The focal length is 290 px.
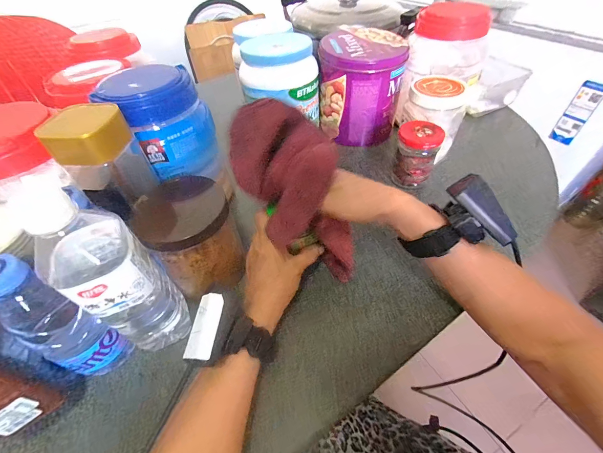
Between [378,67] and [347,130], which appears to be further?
[347,130]

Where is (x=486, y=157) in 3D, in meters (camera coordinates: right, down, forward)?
(0.339, -0.128, 0.529)

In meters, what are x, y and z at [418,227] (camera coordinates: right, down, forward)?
(0.119, 0.001, 0.292)

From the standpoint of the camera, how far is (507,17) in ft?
2.98

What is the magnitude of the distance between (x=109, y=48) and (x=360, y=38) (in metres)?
0.44

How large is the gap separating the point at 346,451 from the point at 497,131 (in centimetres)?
61.3

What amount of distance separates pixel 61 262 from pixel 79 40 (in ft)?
1.51

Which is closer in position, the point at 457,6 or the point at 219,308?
the point at 219,308

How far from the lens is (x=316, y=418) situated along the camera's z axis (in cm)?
27.6

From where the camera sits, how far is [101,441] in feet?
0.90

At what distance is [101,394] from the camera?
30.0 centimetres

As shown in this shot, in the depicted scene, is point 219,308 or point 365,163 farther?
point 365,163

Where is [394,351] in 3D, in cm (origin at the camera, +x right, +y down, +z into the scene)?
(10.0, 13.5, 31.1)

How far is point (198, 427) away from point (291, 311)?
149 mm

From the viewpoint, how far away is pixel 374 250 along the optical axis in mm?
397

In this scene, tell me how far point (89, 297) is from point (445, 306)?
35.7 cm

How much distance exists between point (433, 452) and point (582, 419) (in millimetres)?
252

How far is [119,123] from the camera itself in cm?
28.8

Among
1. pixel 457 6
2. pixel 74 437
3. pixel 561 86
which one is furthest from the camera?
pixel 561 86

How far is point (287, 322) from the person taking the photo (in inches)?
13.33

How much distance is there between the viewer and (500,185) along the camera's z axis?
1.668 ft

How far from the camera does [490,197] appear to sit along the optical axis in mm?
266

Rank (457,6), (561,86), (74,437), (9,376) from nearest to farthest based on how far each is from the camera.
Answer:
(9,376) → (74,437) → (457,6) → (561,86)
